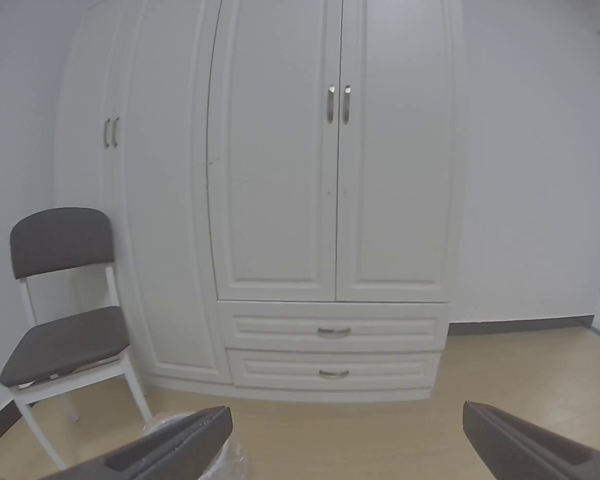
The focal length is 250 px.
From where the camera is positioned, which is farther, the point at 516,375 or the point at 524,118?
the point at 524,118

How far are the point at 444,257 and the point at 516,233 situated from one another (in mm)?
898

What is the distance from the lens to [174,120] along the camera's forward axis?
765 millimetres

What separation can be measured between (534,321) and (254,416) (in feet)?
6.013

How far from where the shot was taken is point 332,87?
0.688 m

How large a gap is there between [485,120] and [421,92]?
75.7 centimetres

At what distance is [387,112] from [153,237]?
2.783 ft

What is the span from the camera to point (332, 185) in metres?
0.734

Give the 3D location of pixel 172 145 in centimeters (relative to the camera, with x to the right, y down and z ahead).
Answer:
(-41.5, -31.3, 77.8)

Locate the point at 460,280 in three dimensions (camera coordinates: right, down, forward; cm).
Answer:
(90.9, 20.8, 123.1)

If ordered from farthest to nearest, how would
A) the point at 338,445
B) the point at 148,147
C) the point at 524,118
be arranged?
the point at 524,118 → the point at 148,147 → the point at 338,445

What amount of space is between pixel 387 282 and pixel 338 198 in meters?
0.304

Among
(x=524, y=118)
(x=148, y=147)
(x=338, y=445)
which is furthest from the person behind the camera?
(x=524, y=118)

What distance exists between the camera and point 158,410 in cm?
81.9

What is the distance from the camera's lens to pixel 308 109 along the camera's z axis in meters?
0.710

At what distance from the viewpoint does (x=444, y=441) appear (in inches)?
22.93

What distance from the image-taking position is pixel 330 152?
0.721 m

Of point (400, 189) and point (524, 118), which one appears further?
point (524, 118)

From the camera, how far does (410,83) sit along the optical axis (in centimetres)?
65.5

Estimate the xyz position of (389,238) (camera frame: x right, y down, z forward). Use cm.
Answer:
(27.1, -1.0, 73.1)

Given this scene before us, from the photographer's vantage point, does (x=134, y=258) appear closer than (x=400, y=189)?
No

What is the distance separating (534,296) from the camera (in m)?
1.164

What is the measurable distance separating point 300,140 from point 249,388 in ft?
2.977
